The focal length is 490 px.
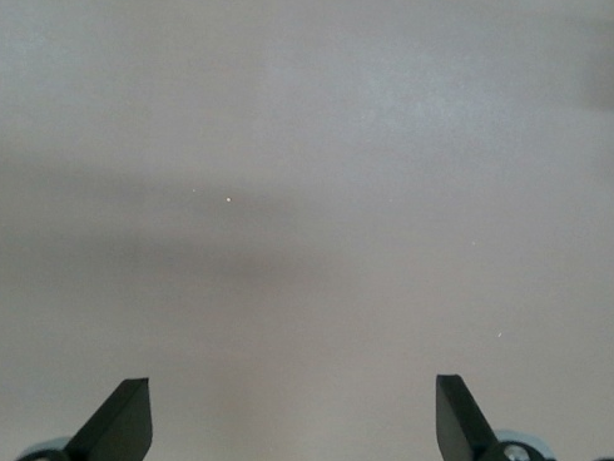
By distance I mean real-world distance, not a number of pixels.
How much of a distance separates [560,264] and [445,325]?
164mm

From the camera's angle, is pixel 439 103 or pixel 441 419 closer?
pixel 441 419

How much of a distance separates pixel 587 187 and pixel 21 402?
79.7 cm

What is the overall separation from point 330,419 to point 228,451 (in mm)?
149

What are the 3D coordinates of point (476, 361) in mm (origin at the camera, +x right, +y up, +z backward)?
(223, -172, -635)

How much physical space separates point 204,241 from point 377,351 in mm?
266

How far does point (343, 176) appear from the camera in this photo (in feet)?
1.958

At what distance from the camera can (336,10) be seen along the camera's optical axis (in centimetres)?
55.8

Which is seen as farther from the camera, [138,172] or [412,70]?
[138,172]

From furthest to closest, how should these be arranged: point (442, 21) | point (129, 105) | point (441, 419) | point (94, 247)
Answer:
1. point (94, 247)
2. point (129, 105)
3. point (442, 21)
4. point (441, 419)

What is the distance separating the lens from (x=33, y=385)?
2.226 ft

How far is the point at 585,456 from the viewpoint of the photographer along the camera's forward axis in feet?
2.142

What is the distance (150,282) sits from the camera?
2.096ft

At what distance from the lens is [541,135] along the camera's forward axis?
57.2cm

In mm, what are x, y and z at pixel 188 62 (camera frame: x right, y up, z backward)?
(-142, 204, -580)

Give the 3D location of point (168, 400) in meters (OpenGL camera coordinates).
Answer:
(-0.186, -0.229, -0.671)

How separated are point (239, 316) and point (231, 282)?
47 millimetres

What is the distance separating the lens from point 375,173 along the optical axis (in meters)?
0.594

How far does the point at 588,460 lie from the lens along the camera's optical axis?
2.144ft

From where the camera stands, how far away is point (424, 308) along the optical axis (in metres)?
0.624

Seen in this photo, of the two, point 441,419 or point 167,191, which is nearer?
point 441,419

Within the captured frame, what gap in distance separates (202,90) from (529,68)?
0.394m

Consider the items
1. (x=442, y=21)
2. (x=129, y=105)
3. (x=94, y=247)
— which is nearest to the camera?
(x=442, y=21)
